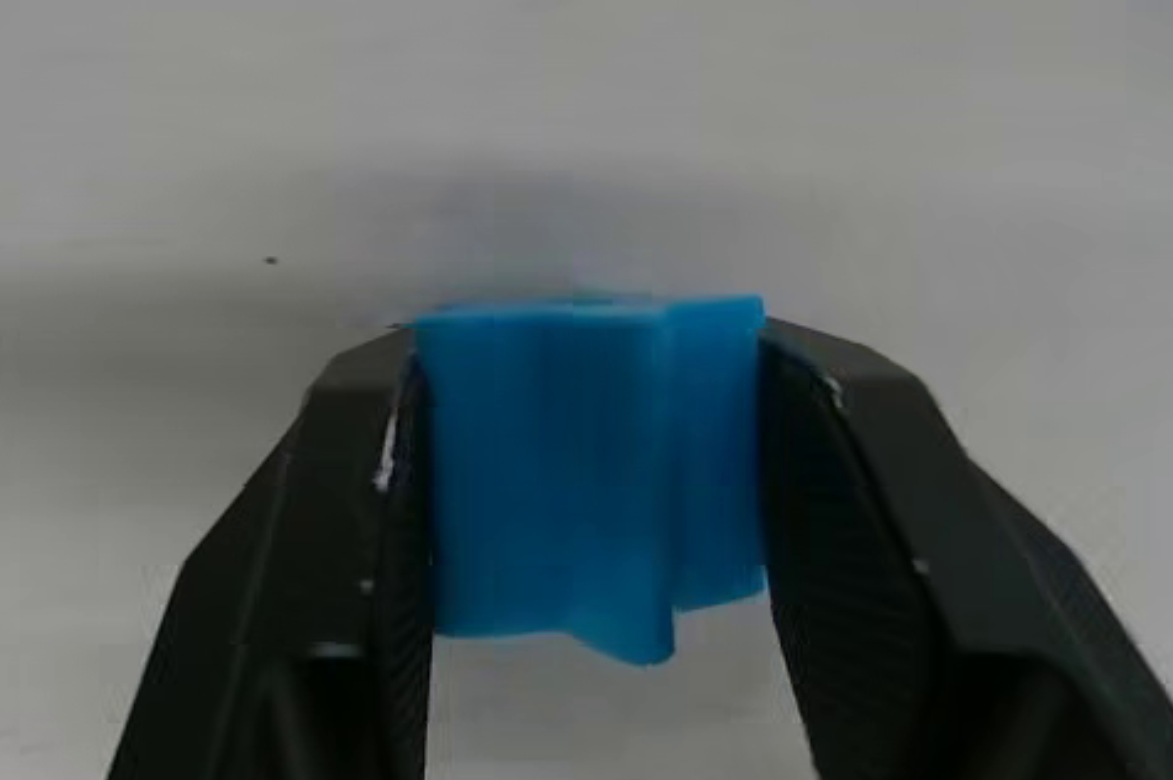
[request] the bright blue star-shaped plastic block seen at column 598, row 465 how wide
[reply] 1.1 inches
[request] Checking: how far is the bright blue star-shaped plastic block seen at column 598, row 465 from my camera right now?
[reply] 3.2 inches
